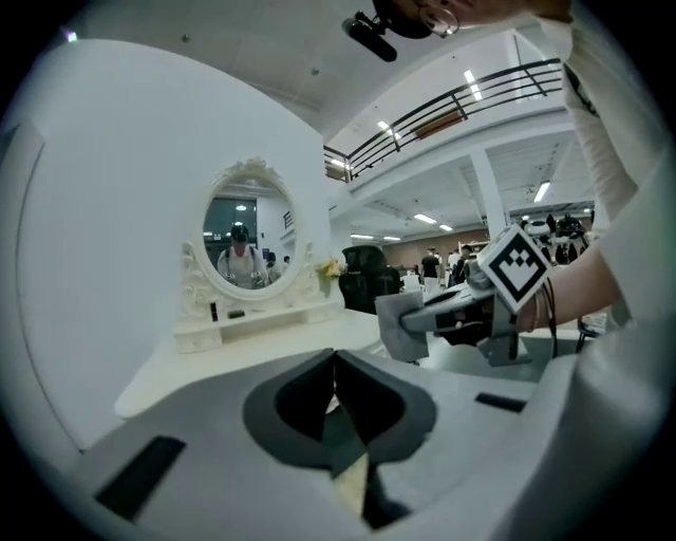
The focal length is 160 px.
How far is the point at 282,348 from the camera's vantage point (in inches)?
19.48

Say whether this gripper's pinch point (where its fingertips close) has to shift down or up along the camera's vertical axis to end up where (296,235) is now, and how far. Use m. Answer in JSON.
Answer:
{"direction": "up", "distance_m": 0.240}

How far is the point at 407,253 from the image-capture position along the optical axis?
226.87 inches

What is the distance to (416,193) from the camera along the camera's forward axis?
320.6 centimetres

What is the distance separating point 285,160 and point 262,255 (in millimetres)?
572

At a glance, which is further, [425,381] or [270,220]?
[270,220]

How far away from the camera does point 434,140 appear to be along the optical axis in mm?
1729

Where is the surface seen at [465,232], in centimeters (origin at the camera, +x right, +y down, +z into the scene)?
(486.3, -138.4, 502.3)

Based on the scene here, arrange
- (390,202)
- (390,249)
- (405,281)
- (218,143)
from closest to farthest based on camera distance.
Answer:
(218,143)
(390,202)
(405,281)
(390,249)

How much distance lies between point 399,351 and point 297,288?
0.665 meters

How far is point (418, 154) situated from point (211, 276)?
294.3 centimetres

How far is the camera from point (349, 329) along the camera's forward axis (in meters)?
0.634

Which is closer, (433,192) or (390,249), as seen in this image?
(433,192)

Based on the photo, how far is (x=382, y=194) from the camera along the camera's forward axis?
117.94 inches

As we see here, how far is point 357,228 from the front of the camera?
5.008 metres

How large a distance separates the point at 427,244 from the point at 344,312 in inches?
229.32

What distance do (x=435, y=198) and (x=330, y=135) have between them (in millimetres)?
3416

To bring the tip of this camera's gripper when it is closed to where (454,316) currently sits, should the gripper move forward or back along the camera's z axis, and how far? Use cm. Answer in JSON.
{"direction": "forward", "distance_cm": 5.5}

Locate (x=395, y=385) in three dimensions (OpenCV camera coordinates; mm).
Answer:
(26, 53, 60)

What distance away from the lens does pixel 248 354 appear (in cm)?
44.2

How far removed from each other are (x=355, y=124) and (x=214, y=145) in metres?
4.554

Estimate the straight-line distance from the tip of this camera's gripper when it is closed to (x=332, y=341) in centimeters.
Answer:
46.8

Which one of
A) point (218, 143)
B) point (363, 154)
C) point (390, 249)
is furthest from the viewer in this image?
point (390, 249)

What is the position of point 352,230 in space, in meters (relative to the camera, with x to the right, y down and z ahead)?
(0.480, -1.239, 5.014)

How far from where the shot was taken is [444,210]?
4.086 m

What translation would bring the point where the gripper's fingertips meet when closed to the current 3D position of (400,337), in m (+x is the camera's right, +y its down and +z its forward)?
(0.086, 0.047, 0.105)

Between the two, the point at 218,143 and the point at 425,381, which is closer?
the point at 425,381
